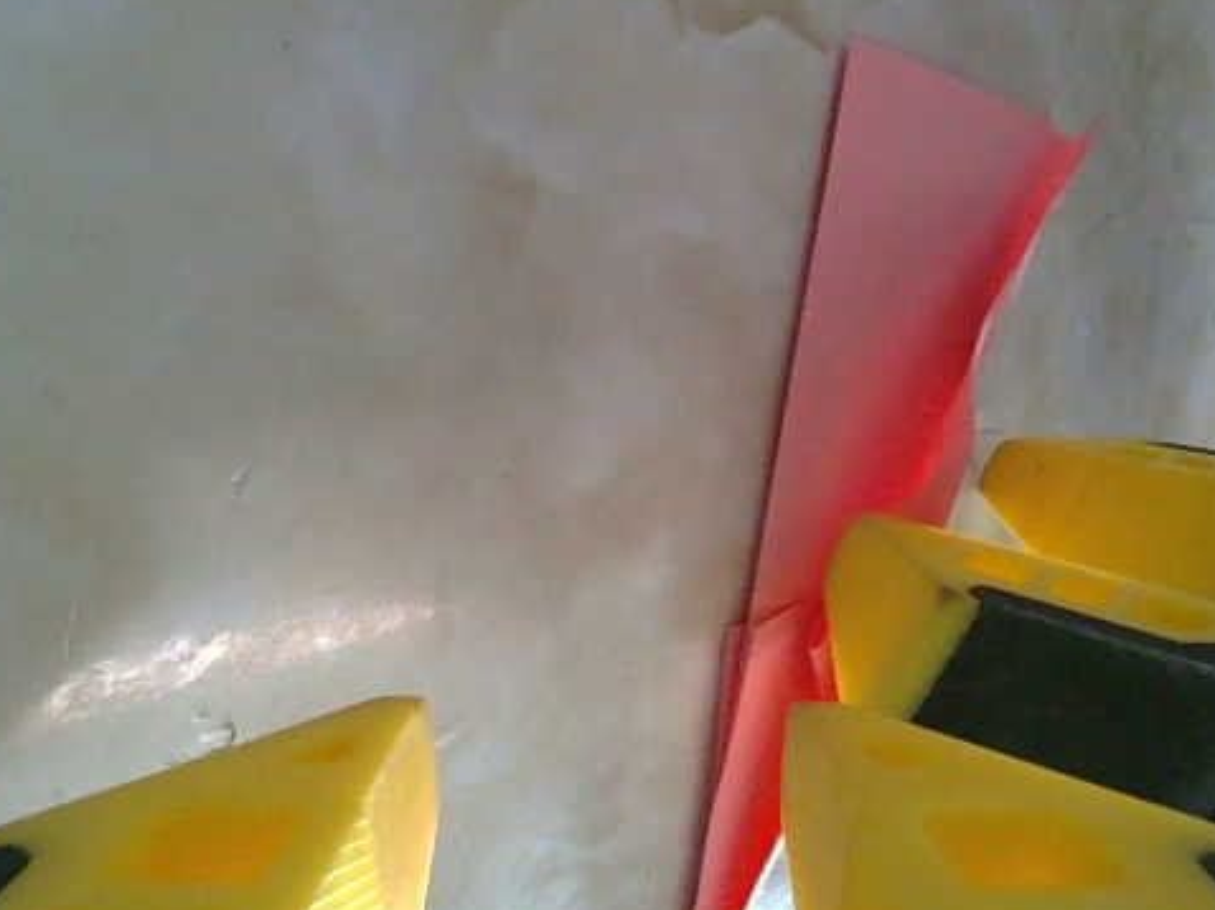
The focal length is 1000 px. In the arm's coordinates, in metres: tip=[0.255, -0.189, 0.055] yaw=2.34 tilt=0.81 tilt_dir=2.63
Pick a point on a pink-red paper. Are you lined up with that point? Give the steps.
Pink-red paper: pixel (941, 174)
Where the gripper would land if lowered straight down: (366, 604)
Gap right in the image ≈ 0.129 m
Gap up in the image ≈ 0.049 m
Image right, in the arm's axes = (cos(yaw), sin(yaw)) = (cos(2.34), sin(2.34)) = (-0.696, 0.718)
Image up, in the arm's axes = (-sin(yaw), cos(yaw)) = (-0.718, -0.696)
Move = gap right × image right + gap up × image up = 0.129 × (-0.696, 0.718) + 0.049 × (-0.718, -0.696) = (-0.125, 0.059) m
New position = tip + move = (0.255, -0.189) + (-0.125, 0.059) = (0.130, -0.130) m
Distance to move = √((-0.125)² + 0.059²) = 0.138 m
Lined up (within 0.02 m)? 0.138 ≥ 0.02, so no
